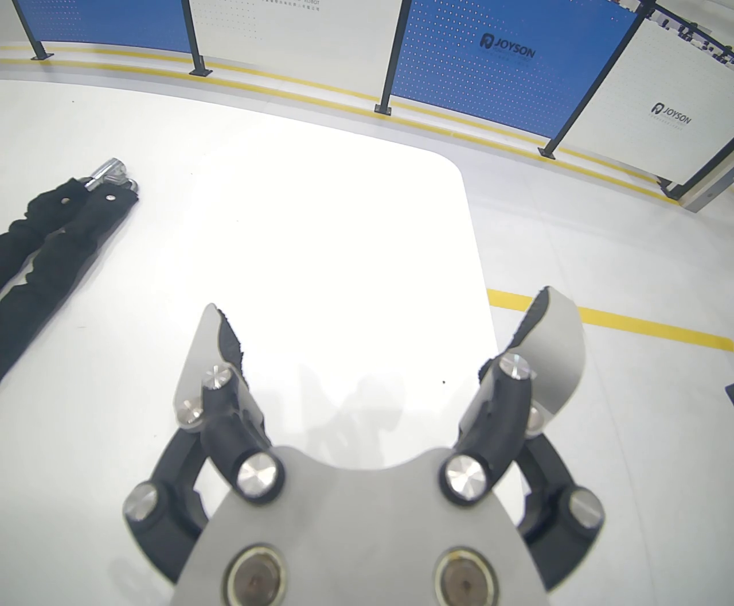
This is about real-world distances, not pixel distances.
Query: dist the point at (379,111) to the point at (538,25)?
Result: approximately 1133 millimeters
Query: What distance is the point at (90,195) from the camera at?
Result: approximately 251 millimeters
Query: Between the point at (358,86) and the point at (289,281), what's the distance?
Result: approximately 2401 millimeters
Query: Please tell me the depth of the point at (538,25) as seen from the camera.
Result: approximately 1542 millimeters
Query: Any idea how far the point at (155,423) is from the point at (90,195)?
Result: approximately 236 millimeters
Query: Please tell me the depth of the point at (289,281) as seen from the camera.
Result: approximately 252 millimeters
